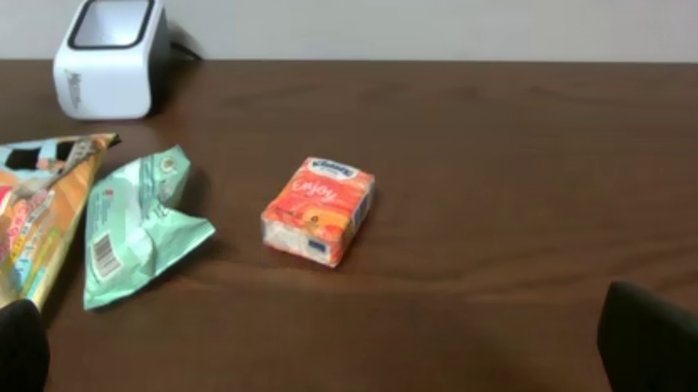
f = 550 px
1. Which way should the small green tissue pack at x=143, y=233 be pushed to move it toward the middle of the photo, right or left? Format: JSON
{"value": "right"}
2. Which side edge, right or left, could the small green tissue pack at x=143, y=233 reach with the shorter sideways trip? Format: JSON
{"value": "left"}
